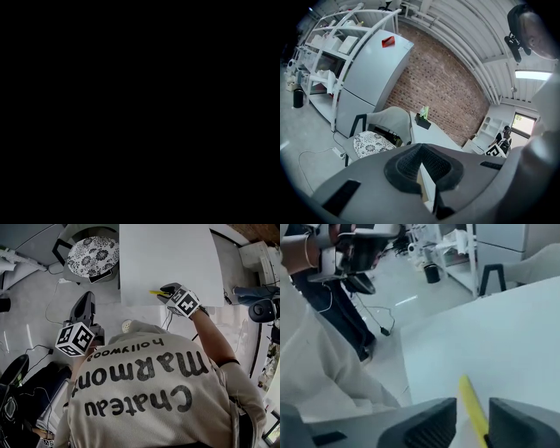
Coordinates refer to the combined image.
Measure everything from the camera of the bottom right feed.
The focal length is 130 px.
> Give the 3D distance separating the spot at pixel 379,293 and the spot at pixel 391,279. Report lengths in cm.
53.6 cm.
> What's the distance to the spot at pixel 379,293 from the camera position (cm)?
253.3 cm.
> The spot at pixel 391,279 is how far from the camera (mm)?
2850 mm.
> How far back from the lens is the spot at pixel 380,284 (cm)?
286.7 cm.
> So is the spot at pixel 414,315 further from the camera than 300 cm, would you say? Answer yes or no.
No.
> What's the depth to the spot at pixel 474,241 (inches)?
37.2 in.
